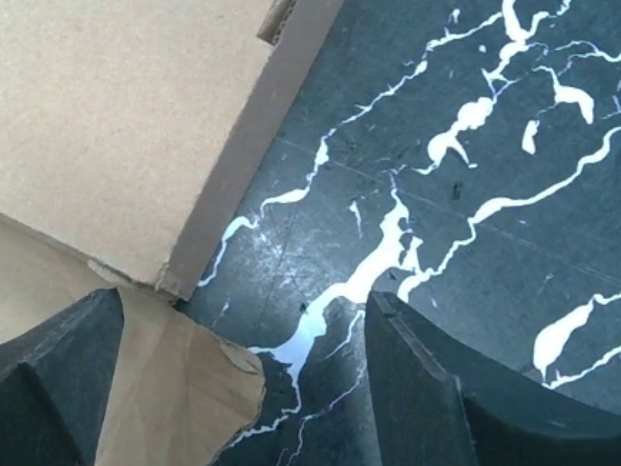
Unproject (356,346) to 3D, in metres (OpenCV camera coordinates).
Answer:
(0.014, 0.035, 0.192)

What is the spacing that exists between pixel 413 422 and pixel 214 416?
87 mm

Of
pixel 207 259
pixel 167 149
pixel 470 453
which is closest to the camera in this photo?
pixel 470 453

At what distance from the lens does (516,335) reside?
0.642ft

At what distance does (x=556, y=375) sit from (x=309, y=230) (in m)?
0.088

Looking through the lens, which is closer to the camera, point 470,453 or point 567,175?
point 470,453

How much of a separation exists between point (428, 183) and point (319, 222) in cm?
3.8

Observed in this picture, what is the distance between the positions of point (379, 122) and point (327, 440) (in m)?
0.101

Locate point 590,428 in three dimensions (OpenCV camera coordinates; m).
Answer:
(0.029, 0.020, 0.066)

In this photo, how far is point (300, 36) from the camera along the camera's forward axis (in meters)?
0.165

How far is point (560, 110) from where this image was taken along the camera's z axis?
0.685 ft

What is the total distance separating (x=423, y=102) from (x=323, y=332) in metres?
0.082

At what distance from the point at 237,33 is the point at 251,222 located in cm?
7.0

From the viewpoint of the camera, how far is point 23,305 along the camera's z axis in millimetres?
184

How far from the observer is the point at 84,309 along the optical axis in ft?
0.409

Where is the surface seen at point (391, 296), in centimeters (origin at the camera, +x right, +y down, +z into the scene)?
(1.7, 1.4, 13.5)

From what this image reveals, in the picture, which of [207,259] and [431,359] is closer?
[431,359]

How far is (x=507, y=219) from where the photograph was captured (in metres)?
0.202

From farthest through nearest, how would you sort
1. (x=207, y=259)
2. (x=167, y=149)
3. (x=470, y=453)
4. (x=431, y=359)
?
1. (x=207, y=259)
2. (x=167, y=149)
3. (x=431, y=359)
4. (x=470, y=453)

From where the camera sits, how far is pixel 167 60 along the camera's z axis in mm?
136

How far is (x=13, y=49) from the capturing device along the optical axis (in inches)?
5.27

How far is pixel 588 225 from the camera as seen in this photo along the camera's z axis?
203 millimetres

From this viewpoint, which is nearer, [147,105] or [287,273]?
[147,105]
